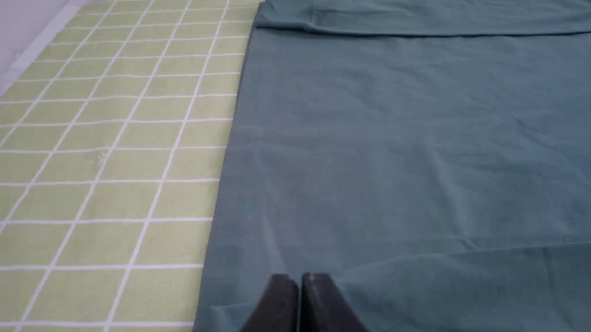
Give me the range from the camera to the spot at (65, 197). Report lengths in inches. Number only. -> 13.9
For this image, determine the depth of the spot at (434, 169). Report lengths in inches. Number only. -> 13.9
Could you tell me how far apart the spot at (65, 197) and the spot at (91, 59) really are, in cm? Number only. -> 21.9
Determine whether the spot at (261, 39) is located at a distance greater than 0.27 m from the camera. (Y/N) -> Y
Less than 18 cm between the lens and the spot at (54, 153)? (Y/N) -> N
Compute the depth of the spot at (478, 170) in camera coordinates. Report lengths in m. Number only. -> 0.350
